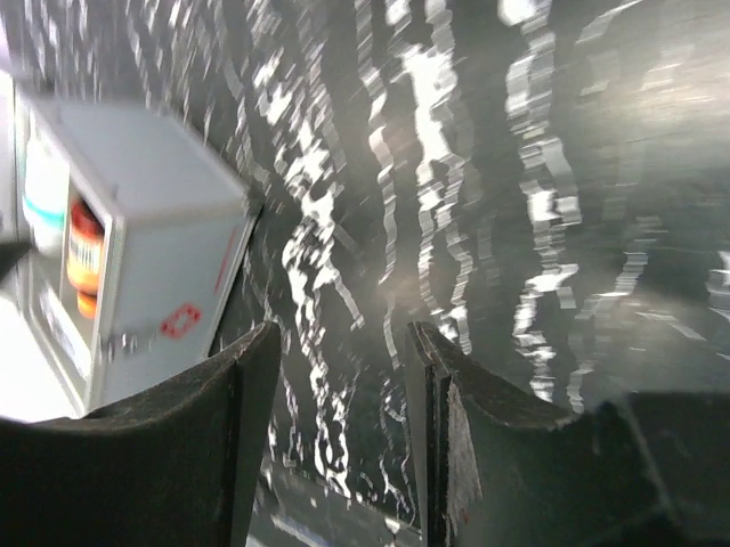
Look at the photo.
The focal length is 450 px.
Say which is more distant from the camera: the spot at (565, 154) or the spot at (343, 60). Answer in a sentence.
Answer: As for the spot at (565, 154) and the spot at (343, 60), the farther away is the spot at (343, 60).
Say which is more distant from the camera: the spot at (467, 419) or the spot at (196, 172). Answer in a sentence.
Answer: As for the spot at (467, 419) and the spot at (196, 172), the farther away is the spot at (196, 172).
Say which is more distant from the camera: the spot at (205, 499) or the spot at (535, 378). Answer in a sentence.
Answer: As for the spot at (205, 499) and the spot at (535, 378), the farther away is the spot at (535, 378).
the depth at the spot at (554, 401) (centimetres)? Round it. Answer in a sentence.
Answer: From the lens, the spot at (554, 401) is about 24 cm away.
Estimate the real-world distance between the spot at (565, 154) and the spot at (205, 499). [centimetres] Round it. Answer in a sentence.
Answer: A straight line from the spot at (565, 154) to the spot at (205, 499) would be 21 cm long.
What's the 3D distance the spot at (535, 378) to the spot at (196, 172) (centimetres)? Round it. Answer in a sentence.
Answer: The distance separating the spot at (535, 378) and the spot at (196, 172) is roughly 29 cm.
how far between the spot at (343, 60) and the spot at (554, 401)
[centimetres] Round it. Reply in plain English.
Answer: Straight-line distance, the spot at (343, 60) to the spot at (554, 401): 24 cm.
